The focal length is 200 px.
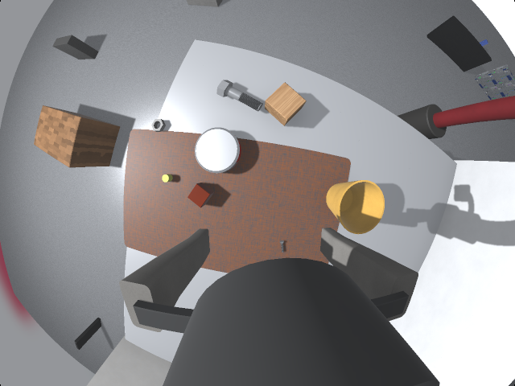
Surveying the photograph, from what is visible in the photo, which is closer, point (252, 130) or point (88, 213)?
point (252, 130)

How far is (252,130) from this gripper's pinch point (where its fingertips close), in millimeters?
265

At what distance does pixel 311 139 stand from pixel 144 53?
1521 millimetres

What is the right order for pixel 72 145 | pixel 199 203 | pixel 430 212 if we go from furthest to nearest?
pixel 72 145 → pixel 430 212 → pixel 199 203

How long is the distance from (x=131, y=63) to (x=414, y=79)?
7.257 ft

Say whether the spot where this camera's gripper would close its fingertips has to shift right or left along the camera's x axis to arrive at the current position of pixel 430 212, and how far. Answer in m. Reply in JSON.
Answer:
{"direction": "right", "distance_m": 0.451}

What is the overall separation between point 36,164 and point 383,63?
3448 mm

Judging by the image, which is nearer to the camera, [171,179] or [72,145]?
[171,179]

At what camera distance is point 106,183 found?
1210 millimetres

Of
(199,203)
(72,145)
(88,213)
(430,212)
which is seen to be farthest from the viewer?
(88,213)

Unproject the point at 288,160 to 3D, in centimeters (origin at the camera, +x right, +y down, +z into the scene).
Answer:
(6.0, -6.2, 38.3)

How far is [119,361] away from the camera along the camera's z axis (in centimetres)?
37.3

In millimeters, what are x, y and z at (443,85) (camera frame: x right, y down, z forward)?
(1660, -957, 1033)

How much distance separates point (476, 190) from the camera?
0.28 metres

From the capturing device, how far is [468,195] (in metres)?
0.31

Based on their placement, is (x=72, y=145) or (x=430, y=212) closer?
(x=430, y=212)

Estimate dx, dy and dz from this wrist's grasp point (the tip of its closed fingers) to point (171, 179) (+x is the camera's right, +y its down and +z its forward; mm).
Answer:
(-186, -71, 214)

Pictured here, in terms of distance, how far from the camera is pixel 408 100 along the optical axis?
1078 millimetres

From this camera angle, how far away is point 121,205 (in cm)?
122.7

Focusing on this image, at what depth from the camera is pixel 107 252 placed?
1283 mm

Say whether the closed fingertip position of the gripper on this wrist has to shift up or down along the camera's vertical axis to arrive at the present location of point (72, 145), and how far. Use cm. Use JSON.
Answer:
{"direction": "up", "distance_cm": 31.9}

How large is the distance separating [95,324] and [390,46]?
380.6 centimetres

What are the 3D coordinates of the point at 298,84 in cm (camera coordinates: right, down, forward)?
(8.3, -22.2, 36.3)

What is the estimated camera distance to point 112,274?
131.1cm

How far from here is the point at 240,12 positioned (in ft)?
3.37

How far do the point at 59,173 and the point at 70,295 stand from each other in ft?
4.77

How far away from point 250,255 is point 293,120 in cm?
29.1
